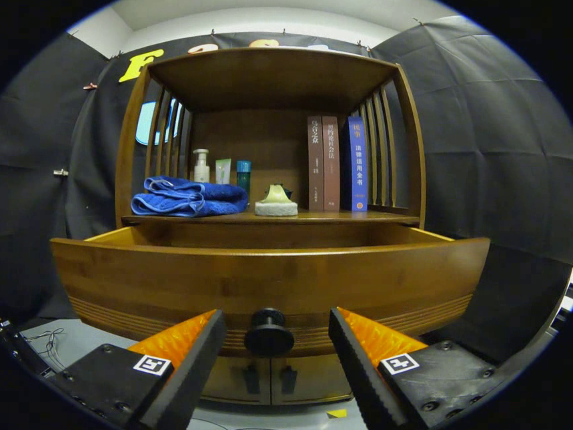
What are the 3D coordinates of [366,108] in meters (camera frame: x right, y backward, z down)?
(0.229, -0.524, -0.350)

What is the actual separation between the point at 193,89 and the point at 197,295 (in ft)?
1.881

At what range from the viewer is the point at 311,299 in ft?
0.528

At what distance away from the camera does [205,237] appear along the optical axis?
0.412m

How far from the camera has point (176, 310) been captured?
15.2 centimetres

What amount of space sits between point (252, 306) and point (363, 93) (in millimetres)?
628

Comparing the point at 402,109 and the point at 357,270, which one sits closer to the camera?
the point at 357,270

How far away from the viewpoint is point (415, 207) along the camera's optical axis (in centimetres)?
34.9

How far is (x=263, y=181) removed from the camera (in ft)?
2.169

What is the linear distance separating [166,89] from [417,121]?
585 millimetres

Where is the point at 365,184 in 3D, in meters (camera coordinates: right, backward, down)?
(0.188, -0.494, -0.084)

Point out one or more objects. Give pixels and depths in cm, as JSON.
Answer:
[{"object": "back stand small bottles", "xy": [201, 165], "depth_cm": 54.9}, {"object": "small pale soap dish", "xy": [277, 201], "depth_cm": 36.1}, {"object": "countertop", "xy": [309, 217], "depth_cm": 35.1}, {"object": "top shelf", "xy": [267, 74], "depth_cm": 41.5}, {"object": "folded blue towel", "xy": [188, 199], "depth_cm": 33.5}]

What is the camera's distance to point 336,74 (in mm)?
404

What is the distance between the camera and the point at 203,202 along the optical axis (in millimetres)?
310

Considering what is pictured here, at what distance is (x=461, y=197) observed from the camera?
65.6 cm

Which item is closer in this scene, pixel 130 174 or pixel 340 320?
pixel 340 320

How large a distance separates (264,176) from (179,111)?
36.6 centimetres

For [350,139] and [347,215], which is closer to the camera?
[347,215]
